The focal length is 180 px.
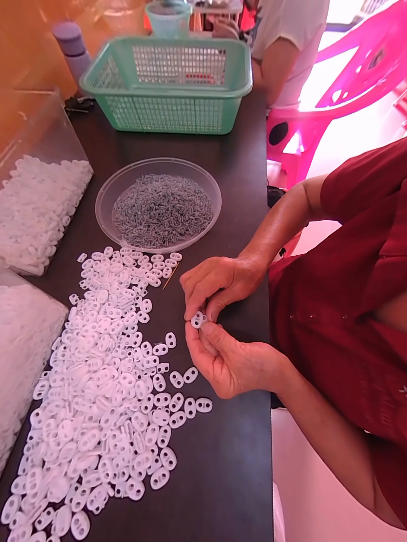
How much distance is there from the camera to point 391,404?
0.18 m

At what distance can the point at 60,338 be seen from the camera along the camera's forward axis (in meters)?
0.28

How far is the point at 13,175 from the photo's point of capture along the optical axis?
0.41 m

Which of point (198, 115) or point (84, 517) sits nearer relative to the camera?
point (84, 517)

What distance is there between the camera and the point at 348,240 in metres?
0.24

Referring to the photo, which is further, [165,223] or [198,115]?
[198,115]

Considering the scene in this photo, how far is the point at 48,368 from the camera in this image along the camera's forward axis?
0.26 m

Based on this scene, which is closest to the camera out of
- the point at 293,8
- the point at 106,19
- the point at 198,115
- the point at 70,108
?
the point at 198,115

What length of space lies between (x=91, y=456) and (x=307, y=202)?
0.46m

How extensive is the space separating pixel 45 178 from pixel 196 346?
47.9 centimetres

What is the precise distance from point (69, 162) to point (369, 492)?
72.5 centimetres

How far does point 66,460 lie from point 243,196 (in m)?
0.50

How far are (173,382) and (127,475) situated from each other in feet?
0.35

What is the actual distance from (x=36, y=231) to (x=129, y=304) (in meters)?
0.21

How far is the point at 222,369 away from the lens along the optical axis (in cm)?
20.3

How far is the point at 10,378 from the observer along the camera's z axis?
213 millimetres

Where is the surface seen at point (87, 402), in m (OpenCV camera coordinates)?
(-0.150, 0.169, 0.236)

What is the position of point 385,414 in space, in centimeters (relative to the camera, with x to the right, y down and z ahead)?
(17.6, 13.9, 17.8)

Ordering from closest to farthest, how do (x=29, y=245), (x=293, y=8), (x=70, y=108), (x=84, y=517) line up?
1. (x=84, y=517)
2. (x=29, y=245)
3. (x=70, y=108)
4. (x=293, y=8)

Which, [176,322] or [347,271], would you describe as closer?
[347,271]

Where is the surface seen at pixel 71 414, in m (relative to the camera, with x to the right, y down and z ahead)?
(-0.166, 0.181, 0.231)

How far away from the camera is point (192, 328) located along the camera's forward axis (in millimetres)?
233

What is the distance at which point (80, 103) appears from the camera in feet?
1.74
